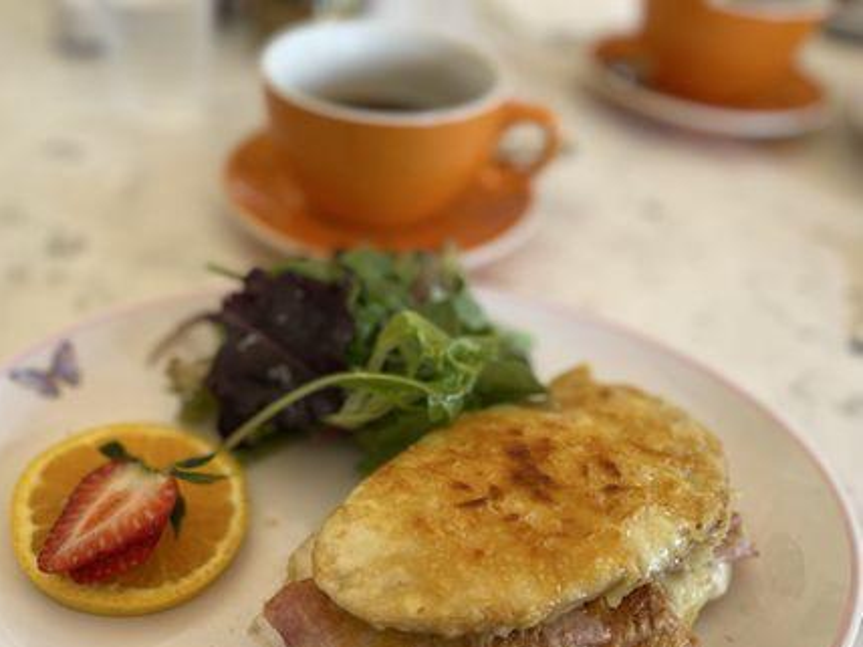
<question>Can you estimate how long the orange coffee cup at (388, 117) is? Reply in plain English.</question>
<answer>I'd say 120 mm.</answer>
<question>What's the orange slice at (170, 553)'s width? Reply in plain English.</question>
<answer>71 mm wide.</answer>
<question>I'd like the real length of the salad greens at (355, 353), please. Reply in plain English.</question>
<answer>That's around 122 mm.</answer>
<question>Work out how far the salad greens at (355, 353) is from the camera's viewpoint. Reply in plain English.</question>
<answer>I'd estimate 521 mm.</answer>
